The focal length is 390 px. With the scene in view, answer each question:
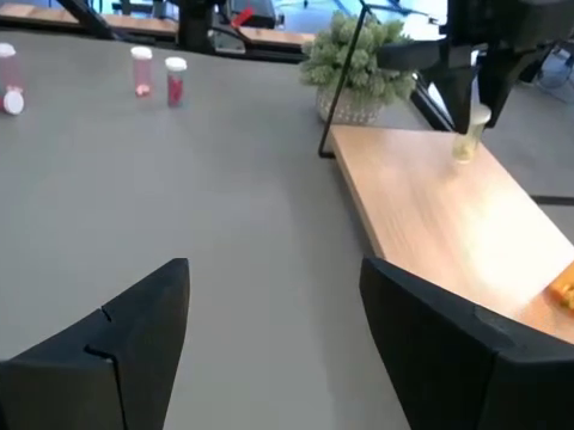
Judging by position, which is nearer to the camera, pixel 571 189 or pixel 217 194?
pixel 217 194

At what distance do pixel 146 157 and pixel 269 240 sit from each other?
17.9cm

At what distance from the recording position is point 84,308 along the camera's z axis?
28.8cm

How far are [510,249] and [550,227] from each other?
7.1cm

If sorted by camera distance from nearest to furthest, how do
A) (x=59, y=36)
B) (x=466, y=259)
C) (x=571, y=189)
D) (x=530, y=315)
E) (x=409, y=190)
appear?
(x=530, y=315), (x=466, y=259), (x=409, y=190), (x=59, y=36), (x=571, y=189)

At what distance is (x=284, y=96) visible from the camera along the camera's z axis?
602 millimetres

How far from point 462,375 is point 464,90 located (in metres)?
0.36

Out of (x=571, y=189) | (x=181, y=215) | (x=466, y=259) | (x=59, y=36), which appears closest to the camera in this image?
(x=466, y=259)

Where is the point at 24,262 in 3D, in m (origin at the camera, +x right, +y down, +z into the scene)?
(-0.221, 0.040, 0.304)

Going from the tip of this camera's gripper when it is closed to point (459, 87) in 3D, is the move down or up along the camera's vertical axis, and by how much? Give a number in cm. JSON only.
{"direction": "up", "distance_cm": 13.7}

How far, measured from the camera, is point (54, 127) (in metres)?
0.44

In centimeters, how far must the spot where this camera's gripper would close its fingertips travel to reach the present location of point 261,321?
21.8

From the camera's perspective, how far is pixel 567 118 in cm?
281.3

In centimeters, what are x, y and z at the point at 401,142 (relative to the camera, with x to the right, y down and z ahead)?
(13.4, -8.6, 47.7)

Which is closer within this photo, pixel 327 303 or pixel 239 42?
pixel 327 303

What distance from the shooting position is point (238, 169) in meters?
0.45

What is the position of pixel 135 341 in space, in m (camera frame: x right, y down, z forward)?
(-0.025, 0.021, 0.061)

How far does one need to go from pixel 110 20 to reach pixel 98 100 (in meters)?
0.23

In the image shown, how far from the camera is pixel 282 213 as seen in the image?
0.41 m

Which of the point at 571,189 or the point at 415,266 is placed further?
the point at 571,189

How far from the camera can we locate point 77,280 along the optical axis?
30.4cm

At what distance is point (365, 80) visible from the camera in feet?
1.56

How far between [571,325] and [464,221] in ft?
0.38

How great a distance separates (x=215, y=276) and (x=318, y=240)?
11.4cm

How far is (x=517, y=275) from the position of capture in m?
0.35

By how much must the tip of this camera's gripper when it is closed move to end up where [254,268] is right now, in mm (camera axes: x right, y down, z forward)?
(-30, 30, 244)

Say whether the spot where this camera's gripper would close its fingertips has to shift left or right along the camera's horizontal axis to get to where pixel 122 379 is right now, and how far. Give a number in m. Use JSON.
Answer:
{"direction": "left", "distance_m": 0.024}
